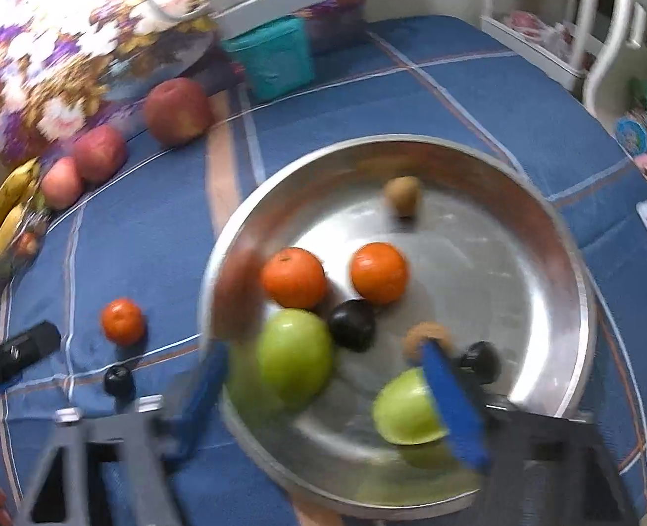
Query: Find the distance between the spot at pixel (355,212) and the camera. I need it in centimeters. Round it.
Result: The depth is 22 cm.
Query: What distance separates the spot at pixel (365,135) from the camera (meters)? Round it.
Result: Its depth is about 0.25 m.
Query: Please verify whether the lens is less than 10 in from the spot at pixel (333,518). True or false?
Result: True
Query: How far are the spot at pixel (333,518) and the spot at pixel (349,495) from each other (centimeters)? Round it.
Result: The distance is about 4 cm.
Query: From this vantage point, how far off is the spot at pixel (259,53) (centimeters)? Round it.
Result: The spot at pixel (259,53) sits about 25 cm away.
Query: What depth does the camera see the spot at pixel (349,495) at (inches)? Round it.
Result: Roughly 5 in.
